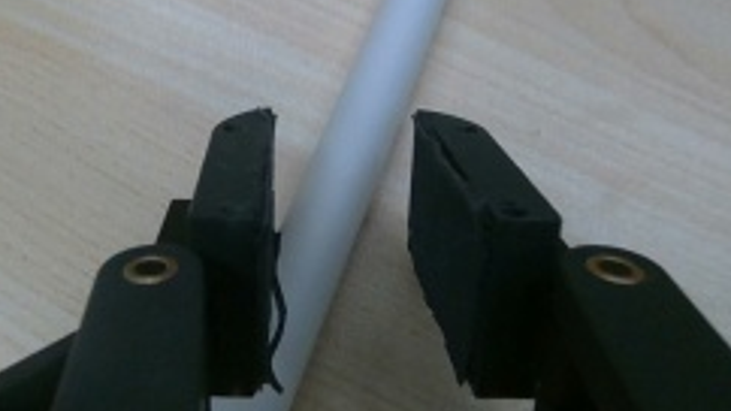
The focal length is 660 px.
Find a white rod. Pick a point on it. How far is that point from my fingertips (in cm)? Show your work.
Where the fingertips would meet: pixel (337, 158), depth ≈ 11.2 cm
White rod: pixel (351, 155), depth ≈ 10.1 cm
Forward = object depth - fingertip depth = 10.1 - 11.2 = -1.1 cm
Right of the fingertips ≈ 0.1 cm
Down from the fingertips ≈ -0.1 cm
Straight-line distance = √(forward² + right² + down²) = √((-1.1)² + 0.1² + (-0.1)²) = 1.1 cm
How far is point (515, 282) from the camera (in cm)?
7.0
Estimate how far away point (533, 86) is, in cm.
12.9
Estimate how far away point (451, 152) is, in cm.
8.2
